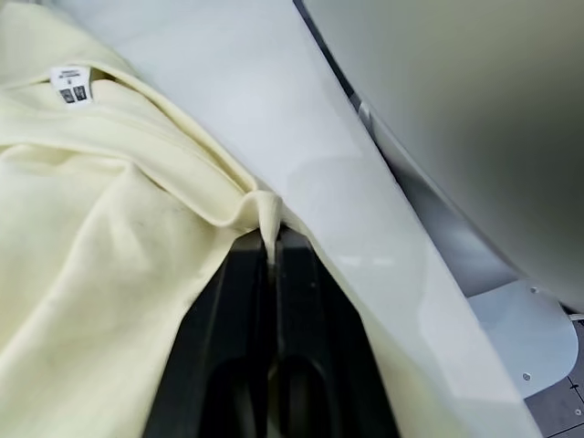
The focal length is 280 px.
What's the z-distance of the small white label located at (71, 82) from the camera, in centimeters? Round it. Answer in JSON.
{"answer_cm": 13}
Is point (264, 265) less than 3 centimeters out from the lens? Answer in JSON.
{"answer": false}
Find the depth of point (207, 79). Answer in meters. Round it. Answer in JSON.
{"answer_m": 0.13}
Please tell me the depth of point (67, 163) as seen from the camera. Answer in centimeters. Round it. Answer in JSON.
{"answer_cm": 11}
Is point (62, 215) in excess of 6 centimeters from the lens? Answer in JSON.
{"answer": true}
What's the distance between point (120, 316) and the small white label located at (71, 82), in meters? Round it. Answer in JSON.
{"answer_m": 0.12}
